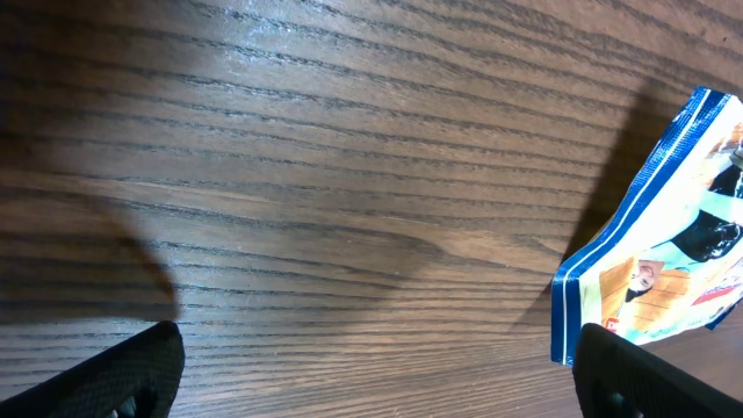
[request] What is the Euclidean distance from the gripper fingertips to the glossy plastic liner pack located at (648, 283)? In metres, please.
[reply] 0.155 m
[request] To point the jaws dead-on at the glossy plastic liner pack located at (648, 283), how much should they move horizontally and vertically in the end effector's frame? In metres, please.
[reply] 0.131 m right / 0.037 m down
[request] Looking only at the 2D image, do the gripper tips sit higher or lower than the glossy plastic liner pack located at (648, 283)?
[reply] lower
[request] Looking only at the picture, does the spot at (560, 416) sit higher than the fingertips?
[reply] no
